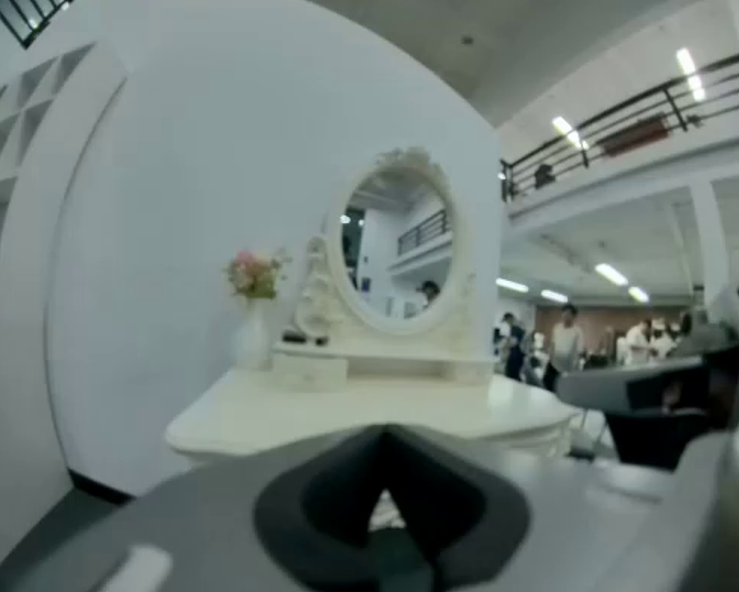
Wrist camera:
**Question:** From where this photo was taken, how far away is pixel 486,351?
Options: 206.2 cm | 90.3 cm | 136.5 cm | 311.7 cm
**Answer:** 90.3 cm

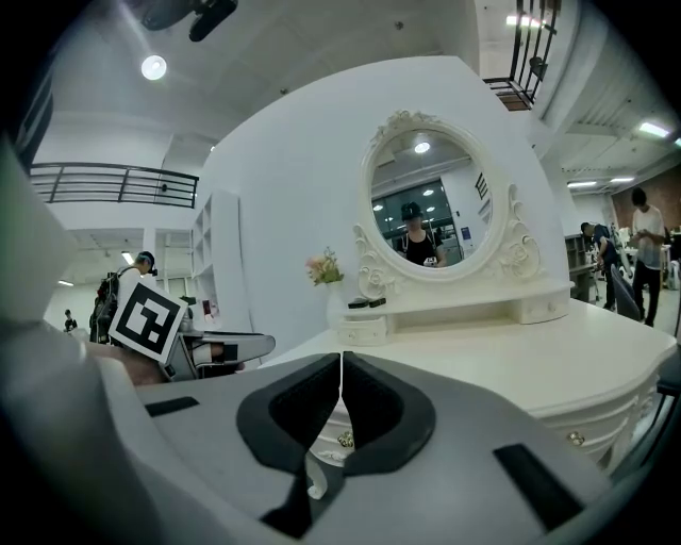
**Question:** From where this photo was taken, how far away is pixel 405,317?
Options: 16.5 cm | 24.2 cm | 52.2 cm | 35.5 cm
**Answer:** 52.2 cm

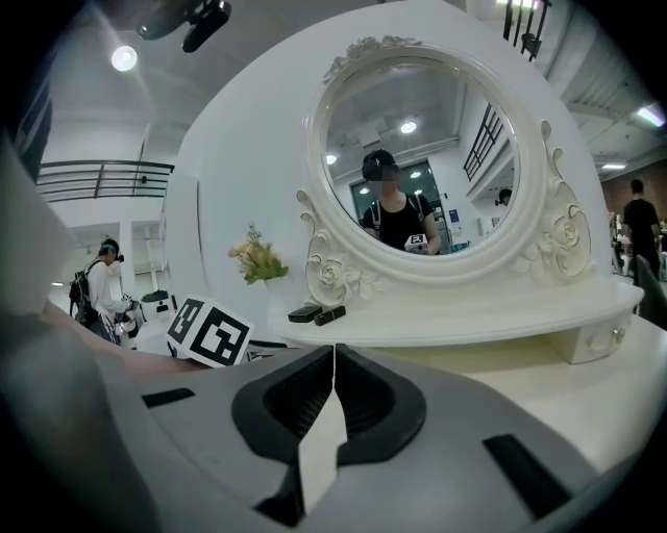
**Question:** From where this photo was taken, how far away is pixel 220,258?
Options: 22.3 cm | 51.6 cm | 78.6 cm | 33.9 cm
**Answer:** 78.6 cm

